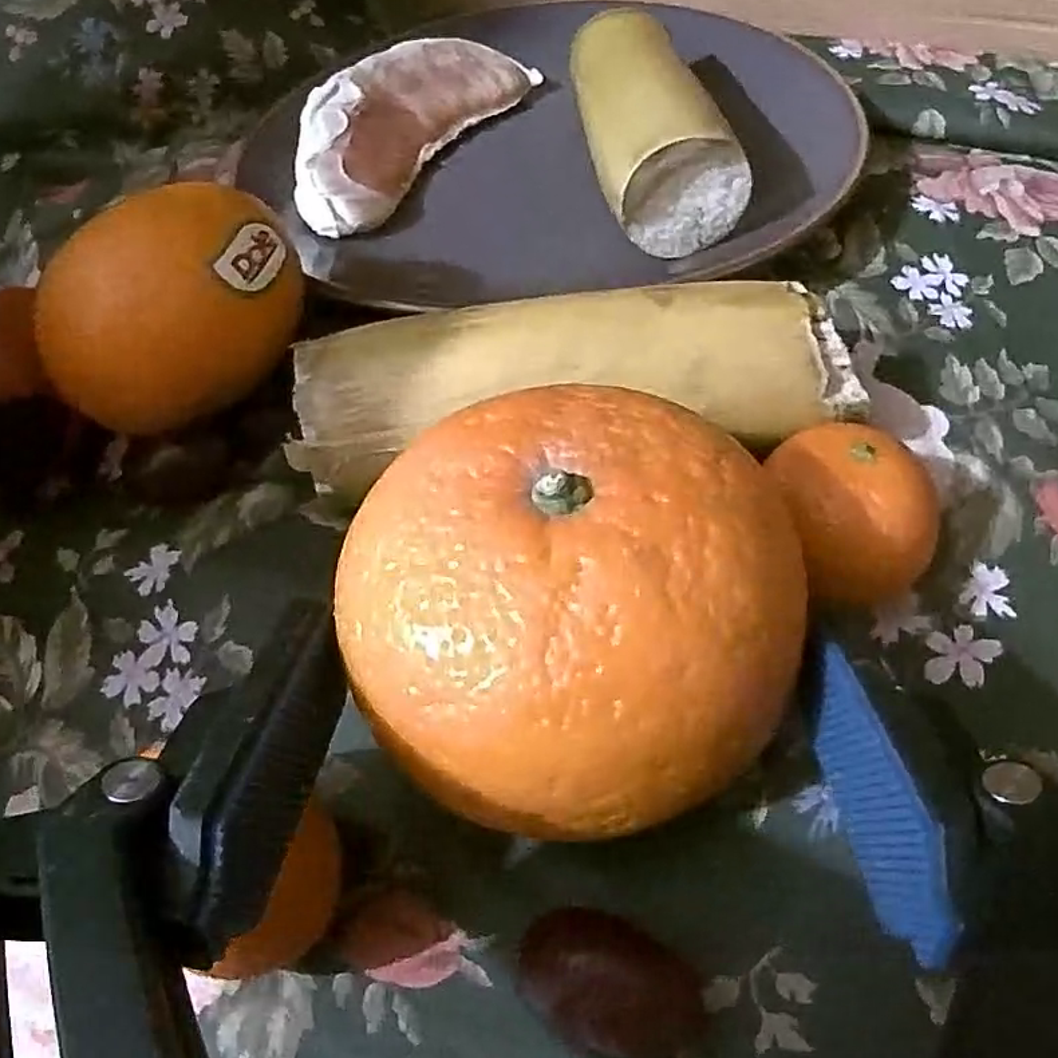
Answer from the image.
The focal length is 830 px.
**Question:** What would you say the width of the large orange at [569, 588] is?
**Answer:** about 5.8 cm

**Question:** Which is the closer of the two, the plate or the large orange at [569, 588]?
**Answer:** the large orange

